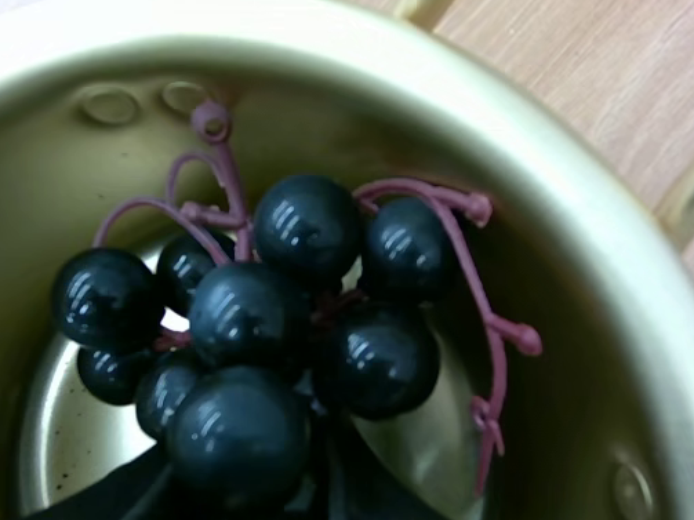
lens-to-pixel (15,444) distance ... 14.4 cm
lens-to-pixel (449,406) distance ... 13.9 cm
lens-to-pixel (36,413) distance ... 14.7 cm
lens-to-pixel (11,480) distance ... 14.2 cm
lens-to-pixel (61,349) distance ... 15.0 cm
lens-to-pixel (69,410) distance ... 14.9 cm
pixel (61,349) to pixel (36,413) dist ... 1.9 cm
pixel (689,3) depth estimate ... 15.6 cm
